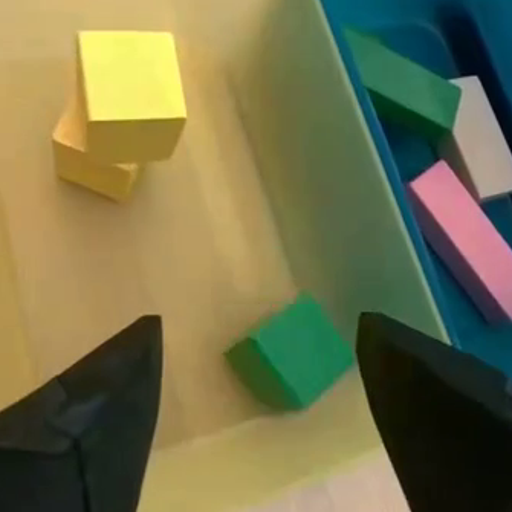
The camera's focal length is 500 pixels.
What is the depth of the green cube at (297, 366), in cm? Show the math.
Real size ≈ 3.3 cm
Endpoints: (262, 319), (320, 396)
Size in pixels = √((320 - 262)² + (396 - 319)²) = 96 px
Distance = focal length · real size / size in pixels = 500 · 3.3 / 96 = 17.2 cm
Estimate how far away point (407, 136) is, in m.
0.237
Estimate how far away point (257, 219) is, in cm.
21.3
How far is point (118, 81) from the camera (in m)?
0.145
